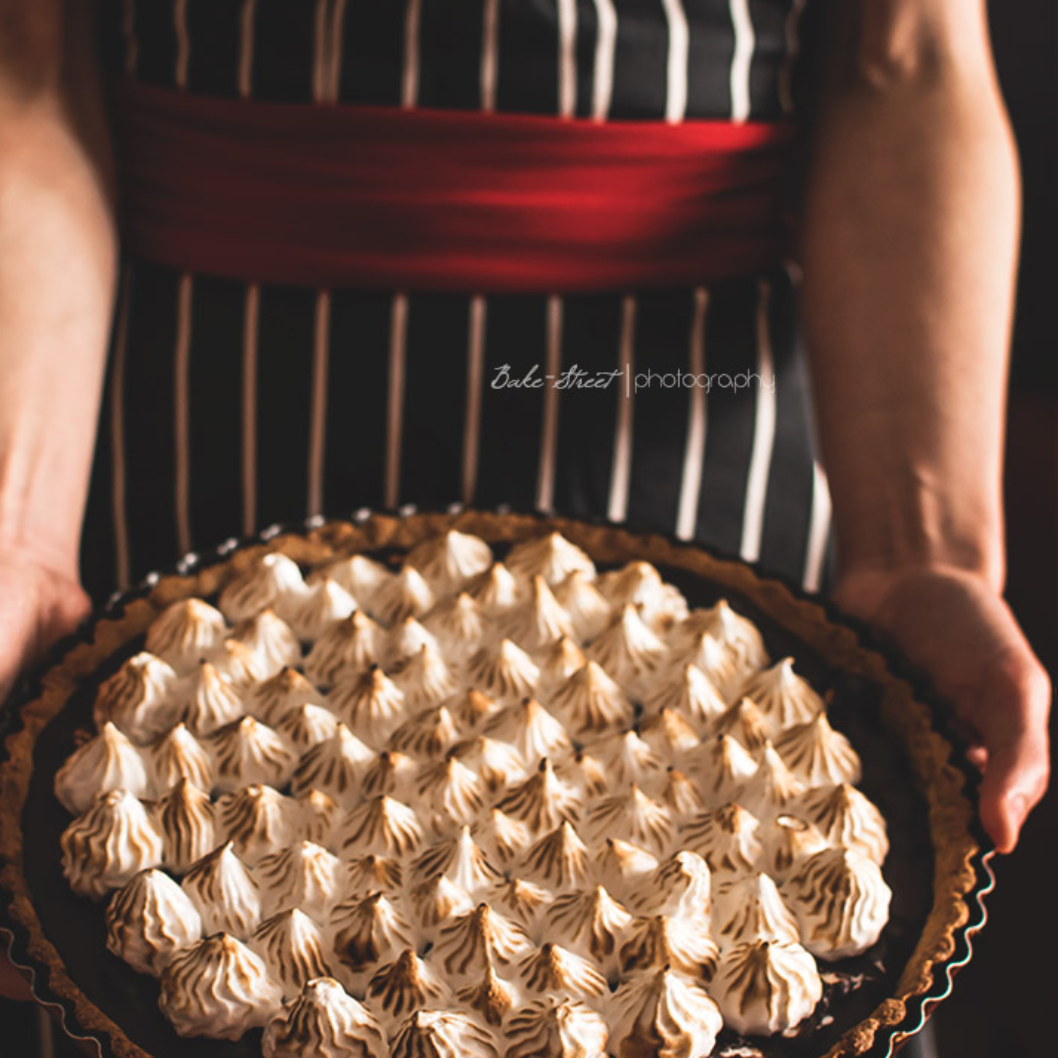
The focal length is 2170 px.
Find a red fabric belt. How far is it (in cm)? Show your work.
Pixel: (447, 198)
Opposite edges: (126, 181), (782, 214)
Size in the image = sqrt((782 - 126)^2 + (214 - 181)^2) = 657 px
Physical size: about 23.6 cm
Distance = focal length * physical size / size in the image = 2170 * 23.6 / 657 = 77.9 cm
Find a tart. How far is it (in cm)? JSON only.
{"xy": [484, 853], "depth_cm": 64.2}
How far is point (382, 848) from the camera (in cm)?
64.1
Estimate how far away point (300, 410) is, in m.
0.802
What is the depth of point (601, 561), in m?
0.757
